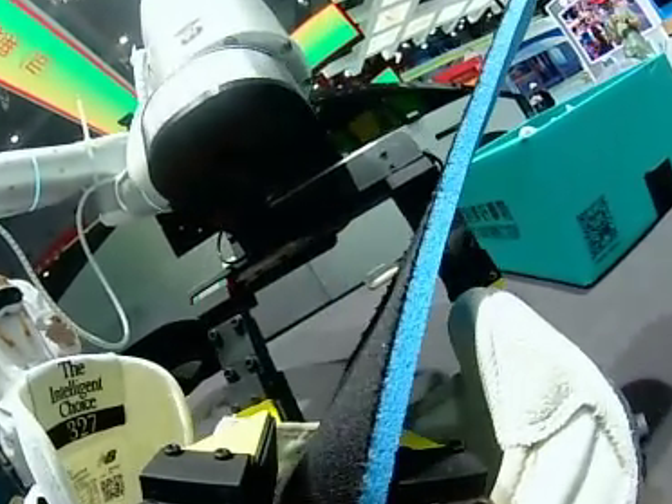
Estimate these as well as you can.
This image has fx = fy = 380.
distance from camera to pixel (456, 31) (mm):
6774
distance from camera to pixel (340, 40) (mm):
6320
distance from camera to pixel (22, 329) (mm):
843
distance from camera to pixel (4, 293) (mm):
796
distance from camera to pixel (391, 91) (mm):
2569
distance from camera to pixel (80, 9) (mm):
3947
